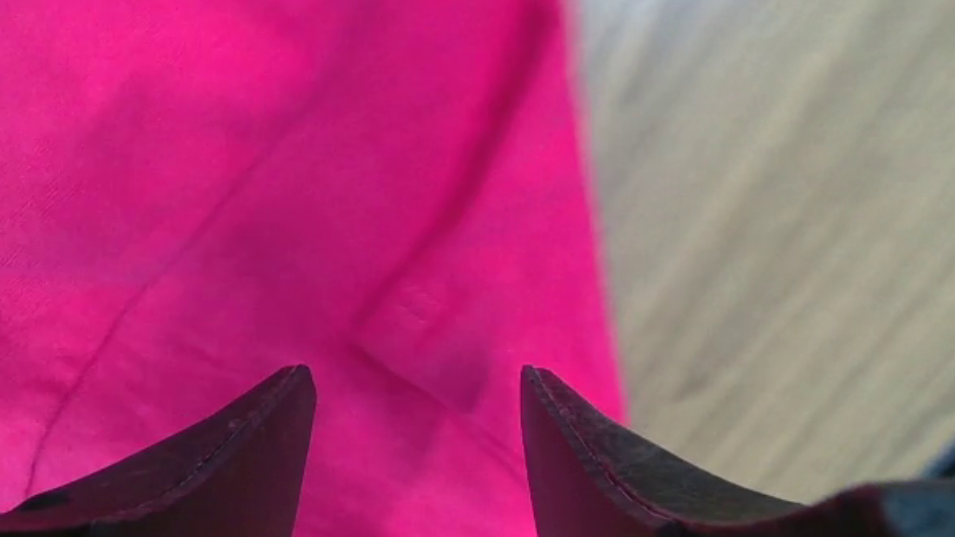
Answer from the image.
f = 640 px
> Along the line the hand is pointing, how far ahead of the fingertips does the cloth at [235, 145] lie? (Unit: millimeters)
35 mm
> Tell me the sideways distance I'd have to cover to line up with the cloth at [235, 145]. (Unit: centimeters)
left by 3.9 cm
